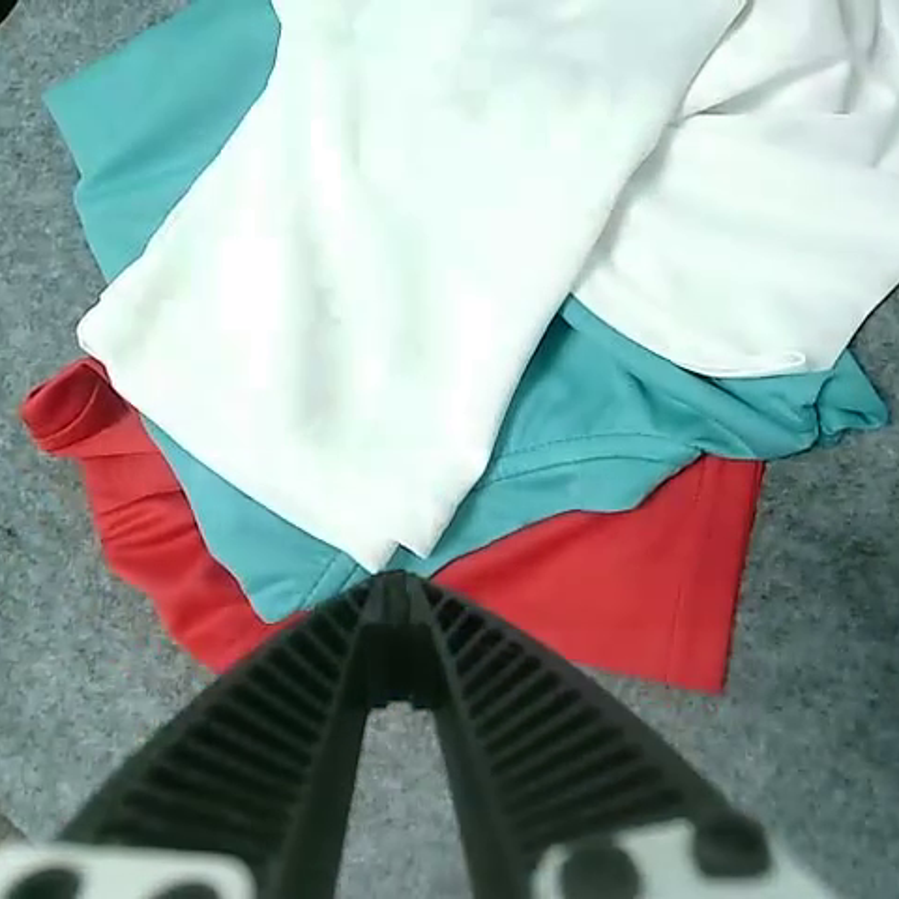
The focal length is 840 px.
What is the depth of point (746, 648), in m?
0.272
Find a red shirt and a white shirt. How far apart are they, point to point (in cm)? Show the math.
Red shirt: at (611, 589), depth ~ 28.0 cm
White shirt: at (422, 246), depth ~ 27.7 cm
Offset in the image plane ~ 12.9 cm
Depth offset = 28.0 - 27.7 = 0.3 cm
Total distance = sqrt(offset in the image plane**2 + depth offset**2) = sqrt(12.9**2 + 0.3**2) = 12.9 cm
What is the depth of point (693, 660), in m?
0.270
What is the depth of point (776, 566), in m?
0.275
